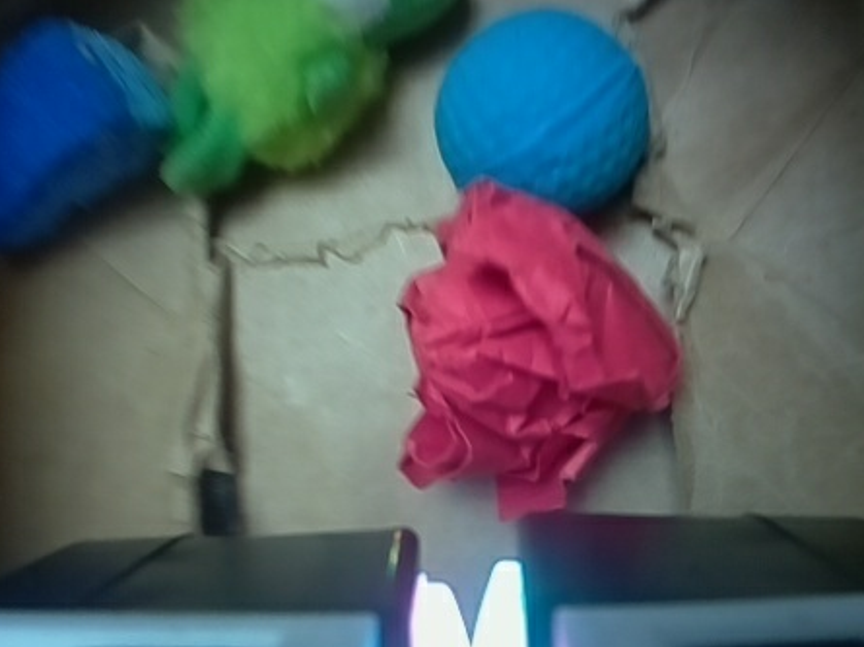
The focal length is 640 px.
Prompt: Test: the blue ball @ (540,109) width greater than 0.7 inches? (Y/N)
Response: Y

